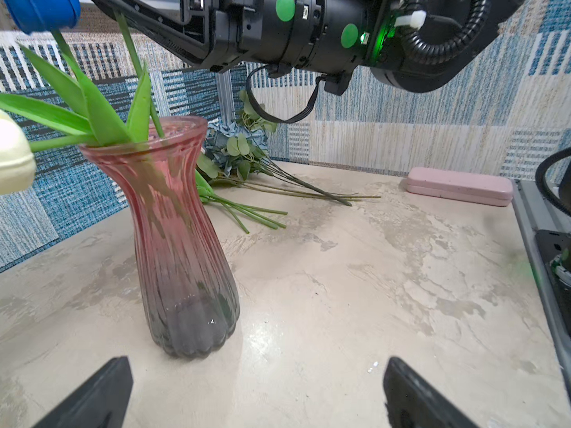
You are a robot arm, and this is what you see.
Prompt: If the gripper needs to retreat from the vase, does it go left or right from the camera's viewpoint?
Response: right

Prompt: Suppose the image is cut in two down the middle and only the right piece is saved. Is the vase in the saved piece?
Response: no

